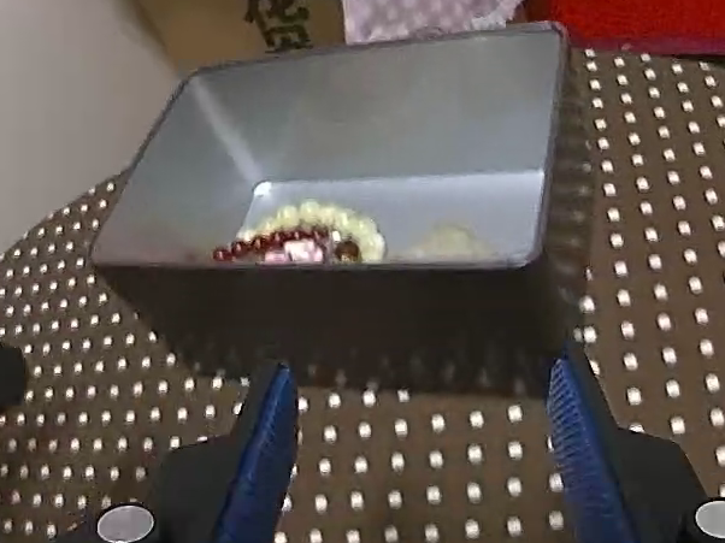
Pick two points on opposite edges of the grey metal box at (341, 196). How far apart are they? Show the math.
Actual span ≈ 11.4 cm
Opposite edges: (333, 385), (349, 45)
Span in the image = √((349 − 333)² + (385 − 45)²) = 340 px
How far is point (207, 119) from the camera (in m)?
0.281
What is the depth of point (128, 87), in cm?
102.0
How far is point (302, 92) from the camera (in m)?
0.271
